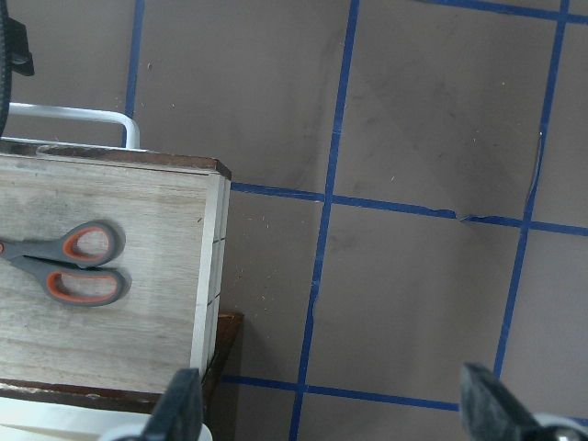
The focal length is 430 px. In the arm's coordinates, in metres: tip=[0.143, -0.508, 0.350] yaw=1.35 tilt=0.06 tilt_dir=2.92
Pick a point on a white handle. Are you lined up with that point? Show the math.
White handle: pixel (60, 110)
Where the gripper would land: (308, 257)
Error right in the picture ≈ -0.209 m
Error up in the picture ≈ 0.149 m
Picture right, in the arm's axes = (cos(yaw), sin(yaw)) = (cos(1.35), sin(1.35)) = (0.219, 0.976)
Picture up, in the arm's axes = (-sin(yaw), cos(yaw)) = (-0.976, 0.219)
Move = error right · picture right + error up · picture up = -0.209 · (0.219, 0.976) + 0.149 · (-0.976, 0.219) = (-0.191, -0.171) m
New position = tip + move = (0.143, -0.508) + (-0.191, -0.171) = (-0.048, -0.679) m
Length of the move = √((-0.191)² + (-0.171)²) = 0.256 m
Lined up (within 0.02 m)? 0.256 ≥ 0.02, so no
